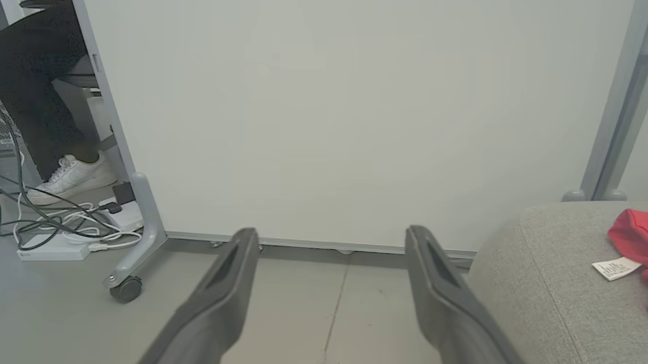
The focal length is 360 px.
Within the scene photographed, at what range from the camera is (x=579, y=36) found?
1.942 feet

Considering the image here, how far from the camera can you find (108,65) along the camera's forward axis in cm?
75.6

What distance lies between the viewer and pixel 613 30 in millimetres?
579

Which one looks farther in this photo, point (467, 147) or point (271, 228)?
point (271, 228)

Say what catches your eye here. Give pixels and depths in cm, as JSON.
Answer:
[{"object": "seat", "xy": [563, 323], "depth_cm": 29.0}]

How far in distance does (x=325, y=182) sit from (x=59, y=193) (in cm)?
110.8

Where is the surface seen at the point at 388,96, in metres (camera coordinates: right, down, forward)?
(0.121, -0.159, 0.687)

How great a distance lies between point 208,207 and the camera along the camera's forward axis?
0.876 m

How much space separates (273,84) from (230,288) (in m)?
0.670

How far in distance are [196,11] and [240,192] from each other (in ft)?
1.227

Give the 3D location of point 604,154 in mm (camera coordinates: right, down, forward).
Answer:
(524, -52, 663)

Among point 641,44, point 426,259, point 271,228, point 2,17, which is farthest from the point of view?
point 2,17

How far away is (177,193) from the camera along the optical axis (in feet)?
2.863

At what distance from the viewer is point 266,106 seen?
2.411 feet

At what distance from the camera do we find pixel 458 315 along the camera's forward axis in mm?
73

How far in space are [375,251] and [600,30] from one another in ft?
1.925

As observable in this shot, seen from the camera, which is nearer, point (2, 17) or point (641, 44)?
point (641, 44)

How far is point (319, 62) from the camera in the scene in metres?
0.680
